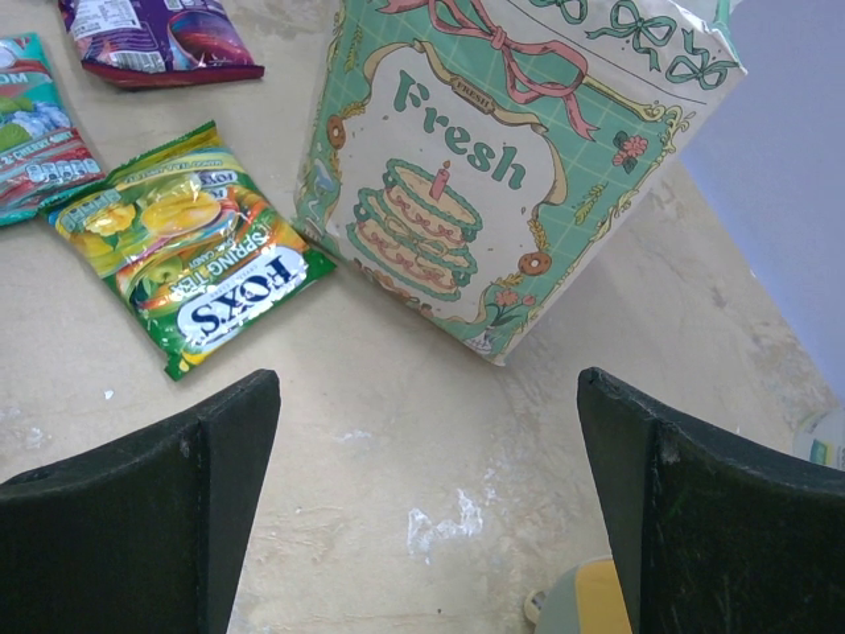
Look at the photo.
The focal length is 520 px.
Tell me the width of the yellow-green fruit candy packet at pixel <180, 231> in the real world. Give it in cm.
It measures about 12.3 cm.
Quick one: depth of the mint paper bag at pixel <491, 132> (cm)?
27.3 cm, roughly.
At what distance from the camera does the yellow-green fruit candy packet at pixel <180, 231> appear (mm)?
359 mm from the camera.
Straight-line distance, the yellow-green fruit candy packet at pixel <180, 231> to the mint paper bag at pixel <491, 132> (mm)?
About 227 mm, straight-line.
